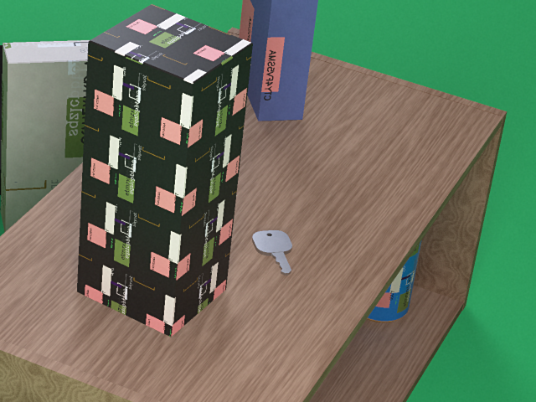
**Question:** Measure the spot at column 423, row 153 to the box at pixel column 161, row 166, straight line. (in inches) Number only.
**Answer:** 13.7

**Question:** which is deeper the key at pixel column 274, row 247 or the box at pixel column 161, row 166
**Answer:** key

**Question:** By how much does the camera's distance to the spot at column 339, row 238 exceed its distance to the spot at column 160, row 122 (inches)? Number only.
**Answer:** 7.7

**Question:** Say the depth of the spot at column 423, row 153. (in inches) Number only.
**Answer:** 51.4

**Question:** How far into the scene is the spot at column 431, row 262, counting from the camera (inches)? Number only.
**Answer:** 57.9

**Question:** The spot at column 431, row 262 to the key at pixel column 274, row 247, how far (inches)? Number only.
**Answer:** 13.1

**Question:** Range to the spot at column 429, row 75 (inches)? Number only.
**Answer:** 72.6

